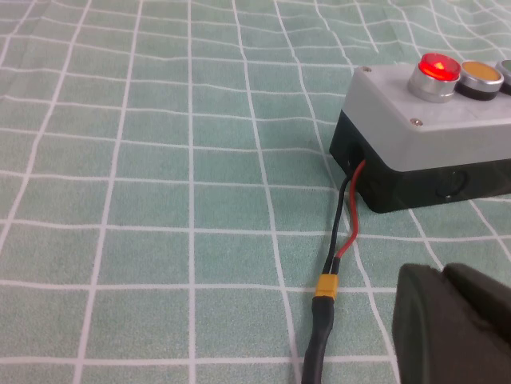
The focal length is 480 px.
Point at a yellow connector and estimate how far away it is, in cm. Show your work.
Location: (329, 282)
Opposite edges: (317, 284), (337, 287)
Size in the image = sqrt((337 - 317)**2 + (287 - 284)**2) = 20 px
Real size ~ 1.1 cm
Distance from the camera = focal length * real size / size in the image = 480 * 1.1 / 20 = 26.4 cm
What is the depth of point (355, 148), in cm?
33.4
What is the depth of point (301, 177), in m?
0.343
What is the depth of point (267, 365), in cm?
23.3
